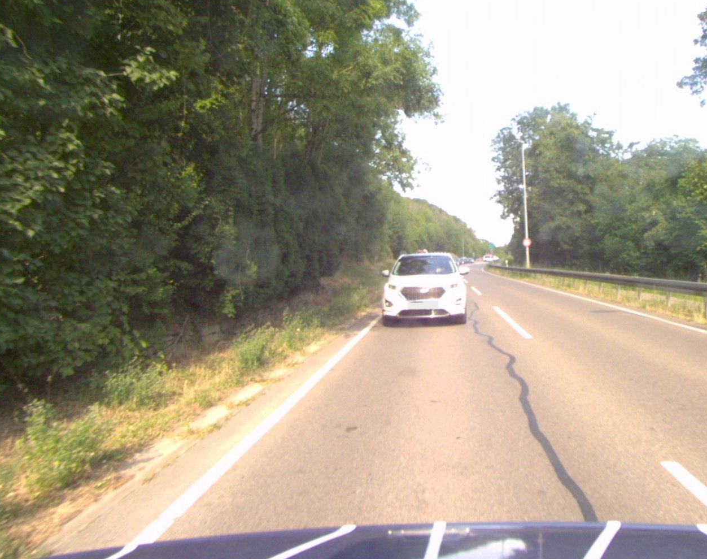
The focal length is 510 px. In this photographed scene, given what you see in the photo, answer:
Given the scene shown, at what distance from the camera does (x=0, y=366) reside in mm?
5199

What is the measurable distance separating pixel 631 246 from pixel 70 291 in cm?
2842

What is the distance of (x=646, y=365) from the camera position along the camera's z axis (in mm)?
7079

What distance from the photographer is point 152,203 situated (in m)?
6.97

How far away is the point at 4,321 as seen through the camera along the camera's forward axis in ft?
17.1

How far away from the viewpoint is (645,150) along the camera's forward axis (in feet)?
148

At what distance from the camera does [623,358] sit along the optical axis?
7.61 m

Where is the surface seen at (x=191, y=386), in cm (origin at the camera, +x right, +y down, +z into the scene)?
(-208, 143, 743)

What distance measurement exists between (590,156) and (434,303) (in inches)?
1393

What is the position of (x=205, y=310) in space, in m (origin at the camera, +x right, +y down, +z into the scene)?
(-2.21, 0.48, 8.59)

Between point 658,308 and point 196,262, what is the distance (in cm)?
1197

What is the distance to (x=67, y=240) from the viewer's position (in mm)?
5658

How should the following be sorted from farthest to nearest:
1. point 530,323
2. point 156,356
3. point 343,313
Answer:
point 343,313
point 530,323
point 156,356

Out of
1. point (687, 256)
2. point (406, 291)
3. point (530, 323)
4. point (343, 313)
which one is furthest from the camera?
point (687, 256)

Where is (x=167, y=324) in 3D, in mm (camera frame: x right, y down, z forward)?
(-2738, 676, 8546)

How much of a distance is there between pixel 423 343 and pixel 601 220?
89.1 feet

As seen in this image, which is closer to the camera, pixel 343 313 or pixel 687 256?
pixel 343 313

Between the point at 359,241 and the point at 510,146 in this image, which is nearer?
the point at 359,241

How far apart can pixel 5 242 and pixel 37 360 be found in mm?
1220

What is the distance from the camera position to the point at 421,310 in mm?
10903

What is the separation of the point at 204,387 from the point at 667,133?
6066cm

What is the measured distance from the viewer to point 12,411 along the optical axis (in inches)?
235

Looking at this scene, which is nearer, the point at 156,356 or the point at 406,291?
the point at 156,356
